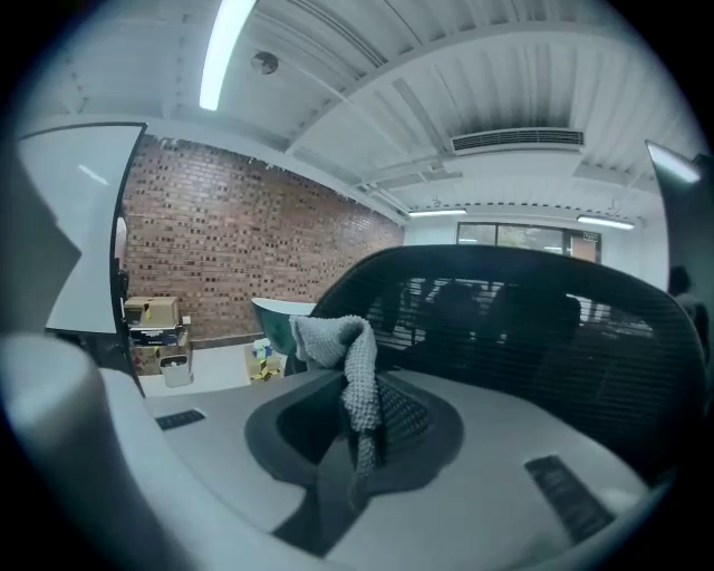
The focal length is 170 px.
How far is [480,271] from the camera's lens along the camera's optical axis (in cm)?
10.1

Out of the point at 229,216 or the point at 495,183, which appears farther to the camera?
the point at 495,183

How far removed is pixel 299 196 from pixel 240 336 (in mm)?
2130

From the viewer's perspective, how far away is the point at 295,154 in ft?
6.71

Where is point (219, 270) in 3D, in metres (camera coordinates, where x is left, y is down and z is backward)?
(1.640, -0.137, -1.673)

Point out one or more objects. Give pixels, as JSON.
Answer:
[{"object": "cloth", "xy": [353, 368]}]

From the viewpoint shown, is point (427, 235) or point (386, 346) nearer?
point (386, 346)

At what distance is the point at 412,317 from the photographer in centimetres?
11.9

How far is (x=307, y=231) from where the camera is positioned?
96.59 inches

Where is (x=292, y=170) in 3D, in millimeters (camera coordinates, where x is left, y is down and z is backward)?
(930, -1624, -2090)

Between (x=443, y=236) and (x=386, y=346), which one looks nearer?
(x=386, y=346)

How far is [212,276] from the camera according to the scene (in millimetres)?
1624

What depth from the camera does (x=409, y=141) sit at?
171.2 centimetres

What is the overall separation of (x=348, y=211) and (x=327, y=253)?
3.030 feet

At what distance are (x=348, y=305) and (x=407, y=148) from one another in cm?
260.8

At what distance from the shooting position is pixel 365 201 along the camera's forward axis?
10.311ft

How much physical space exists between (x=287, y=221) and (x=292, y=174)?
28.05 inches

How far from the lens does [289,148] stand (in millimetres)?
1851
